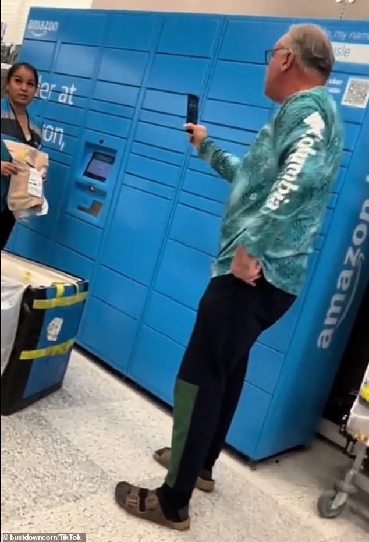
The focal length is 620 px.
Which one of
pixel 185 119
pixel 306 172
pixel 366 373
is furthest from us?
pixel 185 119

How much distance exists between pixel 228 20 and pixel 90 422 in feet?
5.02

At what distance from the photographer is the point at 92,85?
271 centimetres

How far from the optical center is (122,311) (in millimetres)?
2578

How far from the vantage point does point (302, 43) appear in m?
1.54

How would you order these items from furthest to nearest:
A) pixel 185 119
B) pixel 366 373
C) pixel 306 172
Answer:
pixel 185 119, pixel 366 373, pixel 306 172

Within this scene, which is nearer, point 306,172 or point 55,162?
point 306,172

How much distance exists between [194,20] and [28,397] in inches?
62.4

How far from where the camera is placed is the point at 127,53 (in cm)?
266

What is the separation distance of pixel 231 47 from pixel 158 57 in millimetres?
385

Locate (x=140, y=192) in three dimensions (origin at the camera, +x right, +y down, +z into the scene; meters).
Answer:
(-0.18, -0.33, 2.56)

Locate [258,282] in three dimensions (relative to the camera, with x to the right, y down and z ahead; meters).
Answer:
(0.19, 0.03, 1.60)

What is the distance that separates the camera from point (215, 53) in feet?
7.68

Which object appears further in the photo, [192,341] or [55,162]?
[55,162]

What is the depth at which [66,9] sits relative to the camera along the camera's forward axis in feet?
8.60

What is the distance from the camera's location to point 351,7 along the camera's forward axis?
2301 mm

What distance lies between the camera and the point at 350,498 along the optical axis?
83.2 inches

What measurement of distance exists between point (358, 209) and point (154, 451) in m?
1.05

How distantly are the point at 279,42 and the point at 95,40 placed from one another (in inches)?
52.6

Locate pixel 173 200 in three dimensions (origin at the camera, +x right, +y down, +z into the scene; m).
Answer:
(-0.04, -0.28, 2.45)

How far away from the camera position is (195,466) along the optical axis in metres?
1.64

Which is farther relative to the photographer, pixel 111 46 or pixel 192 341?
pixel 111 46

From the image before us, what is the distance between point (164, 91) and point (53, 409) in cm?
134
